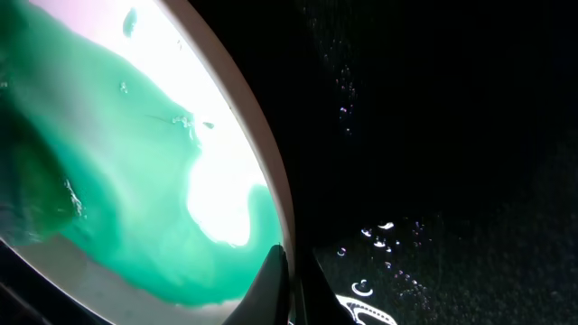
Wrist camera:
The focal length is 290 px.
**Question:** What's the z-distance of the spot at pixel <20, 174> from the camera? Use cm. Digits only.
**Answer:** 13.7

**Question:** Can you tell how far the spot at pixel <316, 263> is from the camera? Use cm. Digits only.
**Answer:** 7.9

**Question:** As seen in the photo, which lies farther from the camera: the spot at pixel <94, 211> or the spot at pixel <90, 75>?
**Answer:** spot at pixel <94, 211>

